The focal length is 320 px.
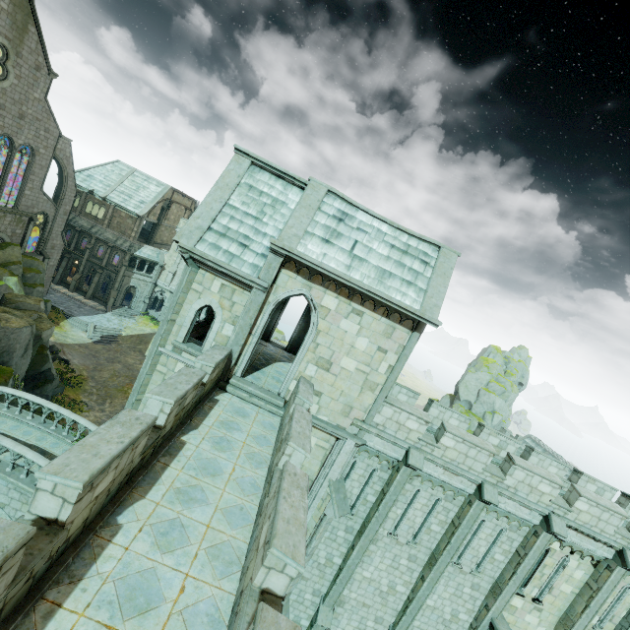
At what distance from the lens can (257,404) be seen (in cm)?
1203

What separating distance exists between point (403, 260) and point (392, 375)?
4.55 meters

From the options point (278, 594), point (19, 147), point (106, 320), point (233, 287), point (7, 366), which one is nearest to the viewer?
point (278, 594)

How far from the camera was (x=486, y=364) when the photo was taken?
52.8 meters

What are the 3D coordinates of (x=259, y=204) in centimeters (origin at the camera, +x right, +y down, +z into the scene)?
(-227, -453, 1288)

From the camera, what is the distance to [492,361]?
53438mm

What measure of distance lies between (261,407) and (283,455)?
4410mm

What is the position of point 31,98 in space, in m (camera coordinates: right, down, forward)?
(-27.02, -20.63, 30.08)

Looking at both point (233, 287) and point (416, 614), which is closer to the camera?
point (233, 287)

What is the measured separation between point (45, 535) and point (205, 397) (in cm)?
657

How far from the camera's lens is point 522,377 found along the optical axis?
6356 cm

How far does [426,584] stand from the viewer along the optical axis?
533 inches

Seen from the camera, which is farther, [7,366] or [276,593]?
[7,366]

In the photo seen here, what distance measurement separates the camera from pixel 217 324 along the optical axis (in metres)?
12.4

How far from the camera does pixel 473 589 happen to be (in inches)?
556

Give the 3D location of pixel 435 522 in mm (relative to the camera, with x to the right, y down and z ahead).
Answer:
(5252, 9024, 13719)

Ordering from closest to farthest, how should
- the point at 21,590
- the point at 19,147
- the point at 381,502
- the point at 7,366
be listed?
the point at 21,590, the point at 381,502, the point at 7,366, the point at 19,147

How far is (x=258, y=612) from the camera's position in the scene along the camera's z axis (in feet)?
12.8

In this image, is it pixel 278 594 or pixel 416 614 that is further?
pixel 416 614

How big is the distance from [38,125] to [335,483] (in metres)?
43.1

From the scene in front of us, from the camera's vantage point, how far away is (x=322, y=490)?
13.0 meters

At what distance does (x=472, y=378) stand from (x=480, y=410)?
5.26m

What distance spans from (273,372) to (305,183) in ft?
28.4
